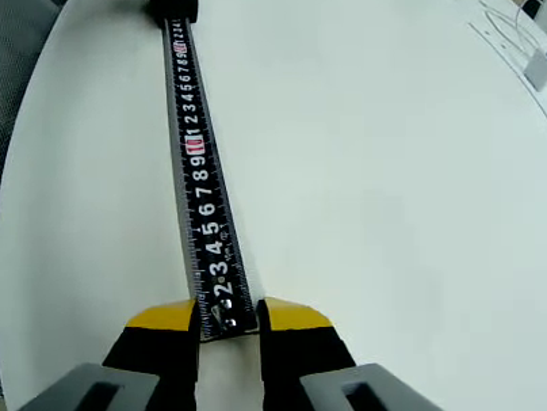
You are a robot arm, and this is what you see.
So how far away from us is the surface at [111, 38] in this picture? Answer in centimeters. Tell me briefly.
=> The surface at [111, 38] lies at roughly 20.6 cm from the camera.
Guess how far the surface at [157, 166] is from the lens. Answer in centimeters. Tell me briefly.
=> The distance from the camera to the surface at [157, 166] is 15.7 cm.
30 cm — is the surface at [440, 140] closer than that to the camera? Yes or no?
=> Yes.
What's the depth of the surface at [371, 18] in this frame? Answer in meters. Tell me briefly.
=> The camera is separated from the surface at [371, 18] by 0.251 m.
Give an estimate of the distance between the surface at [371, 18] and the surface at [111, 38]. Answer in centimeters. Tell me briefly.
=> The Euclidean distance from the surface at [371, 18] to the surface at [111, 38] measures 27.2 cm.
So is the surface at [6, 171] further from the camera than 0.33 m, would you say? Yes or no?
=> No.
